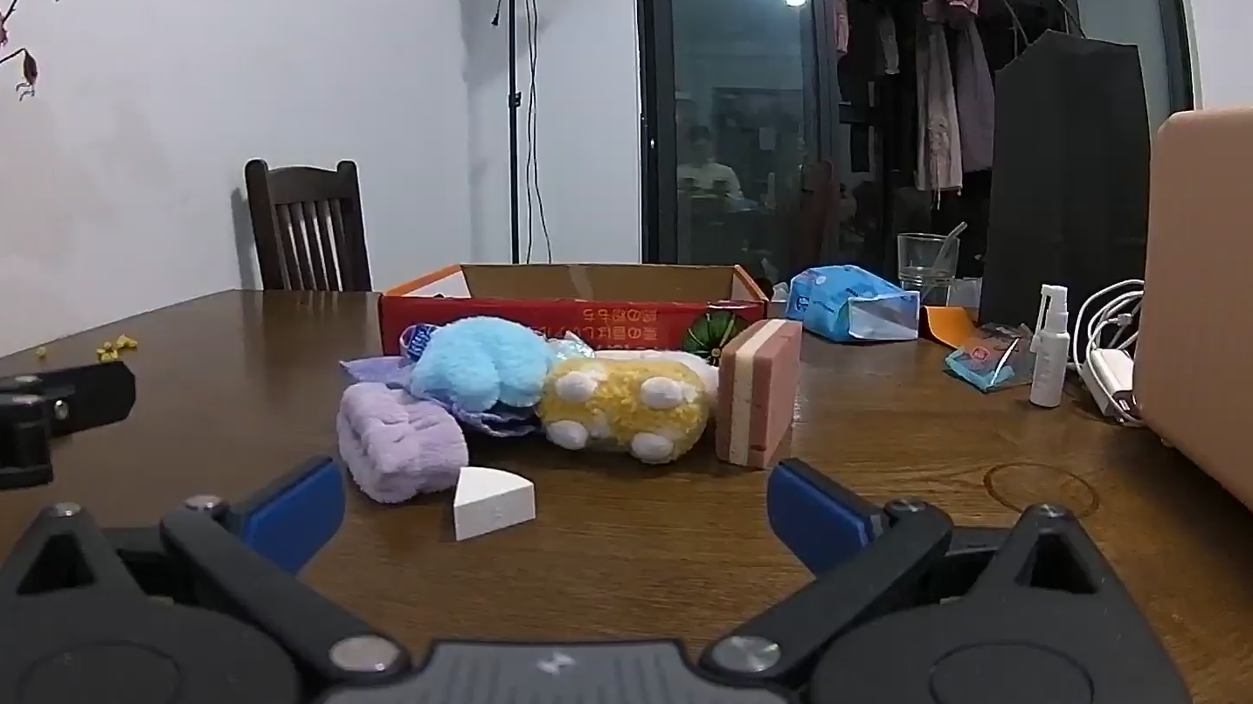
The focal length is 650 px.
Input: Tell me the distance from the viewpoint to the rolled lilac towel at <399, 453>.
Output: ~31.6 centimetres.
Input: What's nearer the camera in this picture, the yellow plush paw at <626, 401> or the white wedge at <494, 501>?
Output: The white wedge.
Input: How far should the jaws open to grab the yellow plush paw at <626, 401>?
Output: ~6.0 centimetres.
Input: Measure longest side of the yellow plush paw at <626, 401>.
Output: ~9.9 centimetres.
Input: Pick the farther one: the red cardboard box at <557, 311> or the pink-and-white sponge at <758, 392>.
Output: The red cardboard box.
Input: quick check: the fluffy blue plush paw at <482, 362> or the wooden table at <626, 554> closer to cam?
Output: The wooden table.
